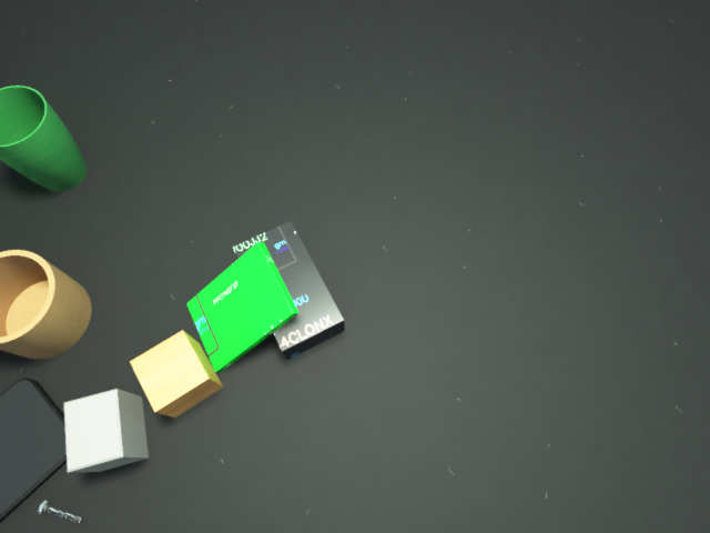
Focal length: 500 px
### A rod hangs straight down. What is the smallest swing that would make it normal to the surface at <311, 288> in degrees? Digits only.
0

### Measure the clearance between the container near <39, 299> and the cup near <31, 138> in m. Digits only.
0.08

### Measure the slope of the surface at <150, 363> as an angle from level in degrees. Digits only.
0

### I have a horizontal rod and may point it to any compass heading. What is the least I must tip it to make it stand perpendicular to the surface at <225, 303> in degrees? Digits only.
57

